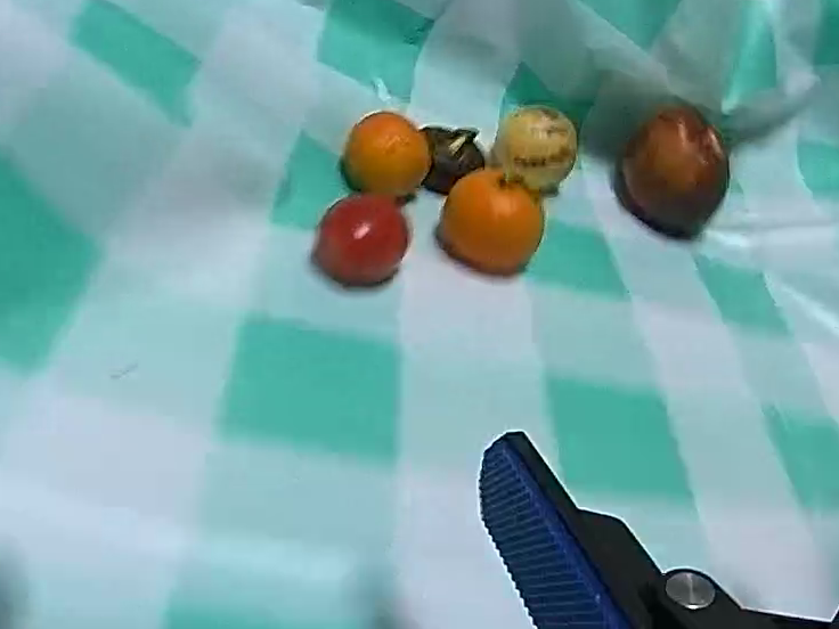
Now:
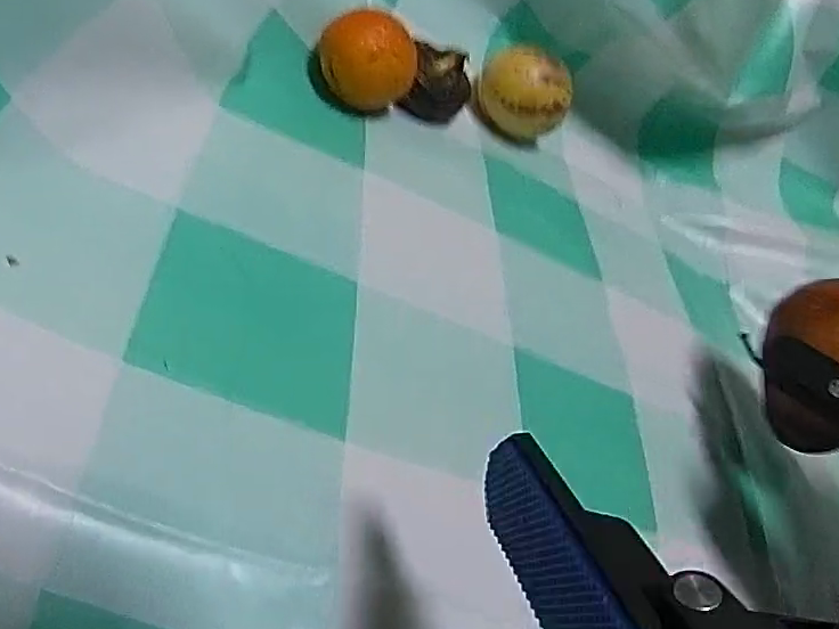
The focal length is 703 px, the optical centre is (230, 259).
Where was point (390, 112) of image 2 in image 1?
[418, 195]
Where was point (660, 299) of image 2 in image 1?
[690, 303]
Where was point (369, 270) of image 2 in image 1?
[409, 333]
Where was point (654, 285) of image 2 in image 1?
[684, 292]
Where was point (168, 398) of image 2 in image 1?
[252, 454]
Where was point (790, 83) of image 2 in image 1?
[781, 71]
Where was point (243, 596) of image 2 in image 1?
[323, 590]
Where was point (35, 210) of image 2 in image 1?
[134, 331]
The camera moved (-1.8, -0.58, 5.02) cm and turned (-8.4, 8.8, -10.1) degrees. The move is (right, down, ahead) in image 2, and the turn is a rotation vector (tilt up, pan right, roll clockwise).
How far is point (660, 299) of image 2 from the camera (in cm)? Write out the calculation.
In image 1: (690, 303)
Lens distortion: too large to triangulate
Depth ≈ 27.0 cm
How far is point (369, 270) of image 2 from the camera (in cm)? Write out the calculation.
In image 1: (409, 333)
Lens distortion: small
With the camera's turn undone = (409, 333) rotated by (8.4, -8.8, 10.1) degrees = (291, 249)
Shift in x = 291 - 369 = -78 px
Pixels from centre = 291 - 230 = 61 px
Depth = (focal length · move right - pixels from centre · move ahead) / shift = (703 · (-1.8) - 61 · 5.02) / (-78) = (-1265.4 - 306.22) / (-78) = -1571.62 / (-78) = 20.1 cm
